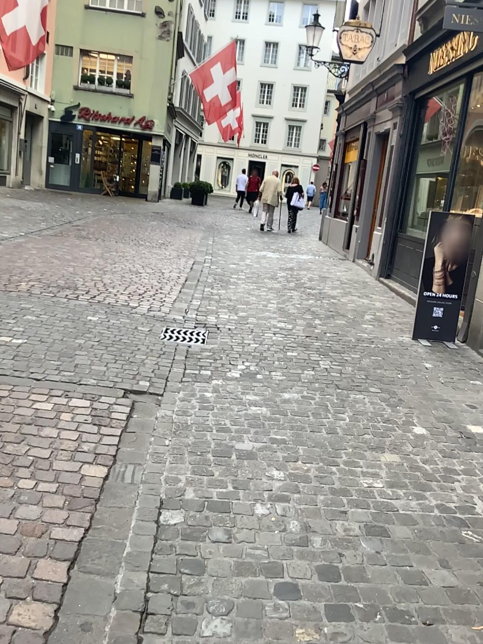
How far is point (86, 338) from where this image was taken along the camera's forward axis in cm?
489

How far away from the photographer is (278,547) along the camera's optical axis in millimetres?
2522

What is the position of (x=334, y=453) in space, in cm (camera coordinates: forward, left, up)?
(343, -48, -68)

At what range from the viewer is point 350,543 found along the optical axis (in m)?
2.59

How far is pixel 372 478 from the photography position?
319 centimetres

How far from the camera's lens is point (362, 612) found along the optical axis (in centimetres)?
217

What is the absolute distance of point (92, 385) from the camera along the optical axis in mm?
4005

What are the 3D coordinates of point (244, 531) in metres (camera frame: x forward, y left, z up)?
(2.61, -0.01, -0.82)

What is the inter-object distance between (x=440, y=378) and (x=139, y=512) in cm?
288

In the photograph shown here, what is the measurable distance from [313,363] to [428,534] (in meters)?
2.29

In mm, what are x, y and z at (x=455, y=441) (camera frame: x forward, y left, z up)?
(3749, -1211, -672)

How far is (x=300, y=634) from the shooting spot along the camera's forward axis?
205 cm

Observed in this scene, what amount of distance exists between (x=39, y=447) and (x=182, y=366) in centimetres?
164

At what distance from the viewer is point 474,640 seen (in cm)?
209

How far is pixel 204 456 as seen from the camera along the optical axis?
324 centimetres
